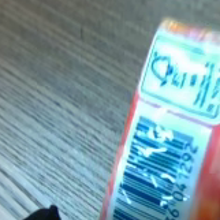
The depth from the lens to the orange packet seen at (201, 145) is 3.0 inches.
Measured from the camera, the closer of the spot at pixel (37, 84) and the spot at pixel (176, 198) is the spot at pixel (176, 198).
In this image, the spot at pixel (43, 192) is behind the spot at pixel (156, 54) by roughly 3.5 inches.
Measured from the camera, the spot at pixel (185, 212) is 3.1 inches away.
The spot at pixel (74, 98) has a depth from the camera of 6.2 inches.
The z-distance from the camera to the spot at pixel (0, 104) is 7.0 inches.
